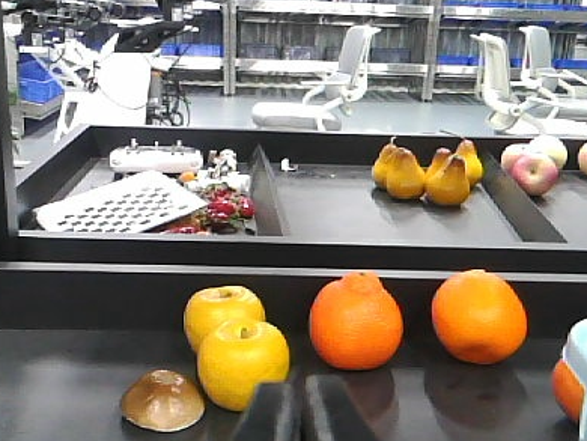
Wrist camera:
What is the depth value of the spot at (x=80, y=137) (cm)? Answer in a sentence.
From the viewpoint of this photo, the spot at (x=80, y=137) is 143 cm away.

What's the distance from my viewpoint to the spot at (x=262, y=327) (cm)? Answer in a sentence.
From the look of it, the spot at (x=262, y=327) is 66 cm from the camera.

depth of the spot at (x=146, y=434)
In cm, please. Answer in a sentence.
In this image, the depth of the spot at (x=146, y=434) is roughly 61 cm.

